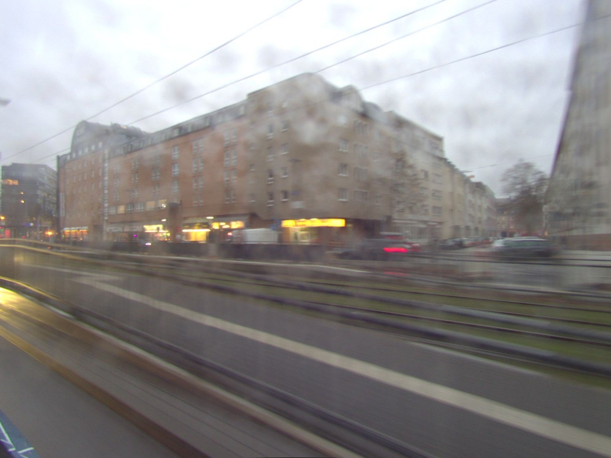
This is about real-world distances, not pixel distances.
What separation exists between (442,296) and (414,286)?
158 centimetres

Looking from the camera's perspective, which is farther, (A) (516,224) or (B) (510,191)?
(B) (510,191)

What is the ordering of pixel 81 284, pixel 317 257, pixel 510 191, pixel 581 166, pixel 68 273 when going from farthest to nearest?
pixel 510 191 → pixel 581 166 → pixel 317 257 → pixel 68 273 → pixel 81 284

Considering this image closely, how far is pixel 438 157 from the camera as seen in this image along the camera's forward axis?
67653 millimetres

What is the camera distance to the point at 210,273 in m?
16.3

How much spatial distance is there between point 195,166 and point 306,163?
75.9 ft

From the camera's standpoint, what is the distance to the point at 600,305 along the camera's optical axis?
8.52m

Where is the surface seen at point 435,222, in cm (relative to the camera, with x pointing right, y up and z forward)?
(2244, 112, 6623)

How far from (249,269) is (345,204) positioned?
2821cm

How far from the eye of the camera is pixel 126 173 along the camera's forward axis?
7275 cm

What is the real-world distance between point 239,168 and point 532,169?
38.8 metres

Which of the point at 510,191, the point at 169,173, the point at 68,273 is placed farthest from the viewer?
the point at 169,173

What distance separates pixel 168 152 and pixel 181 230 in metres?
12.9

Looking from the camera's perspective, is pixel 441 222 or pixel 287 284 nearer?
pixel 287 284

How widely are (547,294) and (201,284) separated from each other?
9.94 metres

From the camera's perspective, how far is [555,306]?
8389mm

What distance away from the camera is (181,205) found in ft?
206

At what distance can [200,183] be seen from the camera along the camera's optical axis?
57.3m

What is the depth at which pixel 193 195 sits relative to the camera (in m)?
58.1

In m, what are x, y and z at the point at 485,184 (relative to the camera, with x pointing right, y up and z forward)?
(12.23, 2.90, 26.12)

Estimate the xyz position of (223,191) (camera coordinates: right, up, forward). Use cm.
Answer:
(-1155, 521, 5332)

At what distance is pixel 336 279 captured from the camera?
514 inches

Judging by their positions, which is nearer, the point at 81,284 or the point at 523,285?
the point at 81,284
